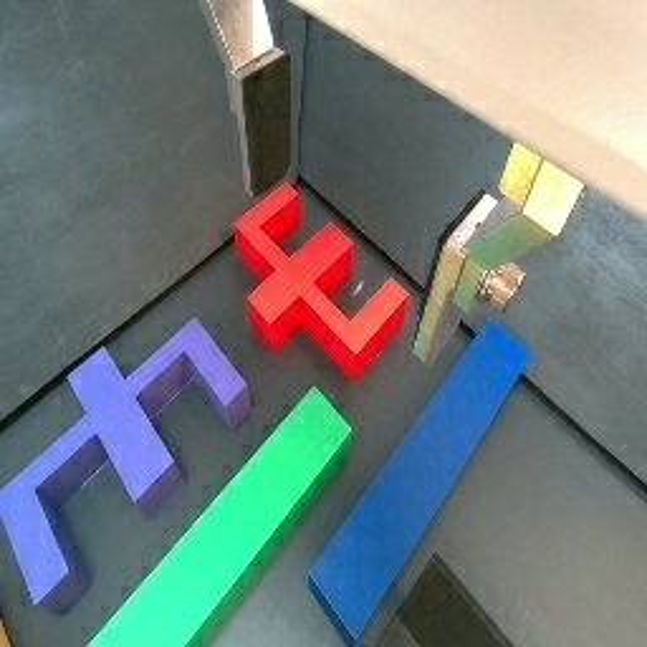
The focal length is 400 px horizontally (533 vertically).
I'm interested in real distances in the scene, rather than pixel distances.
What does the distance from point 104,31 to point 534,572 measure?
0.447 metres

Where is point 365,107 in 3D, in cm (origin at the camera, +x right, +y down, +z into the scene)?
(4.7, -15.5, 37.3)

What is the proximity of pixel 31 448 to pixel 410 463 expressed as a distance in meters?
0.281

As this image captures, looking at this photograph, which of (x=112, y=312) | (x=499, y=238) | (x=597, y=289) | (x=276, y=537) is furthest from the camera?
(x=112, y=312)

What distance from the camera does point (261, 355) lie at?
13.28 inches

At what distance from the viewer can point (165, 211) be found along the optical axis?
1.174 feet

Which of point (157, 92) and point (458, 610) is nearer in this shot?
point (458, 610)

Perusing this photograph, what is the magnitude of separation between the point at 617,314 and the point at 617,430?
0.068 metres

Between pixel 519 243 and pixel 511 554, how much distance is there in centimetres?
23.1

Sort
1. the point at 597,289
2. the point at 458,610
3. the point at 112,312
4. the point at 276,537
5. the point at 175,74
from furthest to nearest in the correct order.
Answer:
the point at 175,74 > the point at 112,312 > the point at 597,289 > the point at 276,537 > the point at 458,610

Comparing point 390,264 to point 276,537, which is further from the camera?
point 390,264

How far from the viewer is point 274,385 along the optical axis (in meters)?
0.324

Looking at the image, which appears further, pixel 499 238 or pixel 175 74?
pixel 175 74

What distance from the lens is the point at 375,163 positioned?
375 mm

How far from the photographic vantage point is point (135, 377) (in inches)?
11.50

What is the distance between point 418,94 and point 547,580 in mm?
287

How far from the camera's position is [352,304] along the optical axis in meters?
0.362

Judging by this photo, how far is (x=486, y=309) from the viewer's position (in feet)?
1.117

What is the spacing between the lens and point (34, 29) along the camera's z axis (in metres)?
0.298

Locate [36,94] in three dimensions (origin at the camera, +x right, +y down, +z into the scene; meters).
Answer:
(-0.214, -0.134, 0.301)

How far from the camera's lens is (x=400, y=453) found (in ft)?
0.849

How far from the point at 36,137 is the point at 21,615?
0.833 feet

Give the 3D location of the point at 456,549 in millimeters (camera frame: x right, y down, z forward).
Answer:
(95, 114, 267)
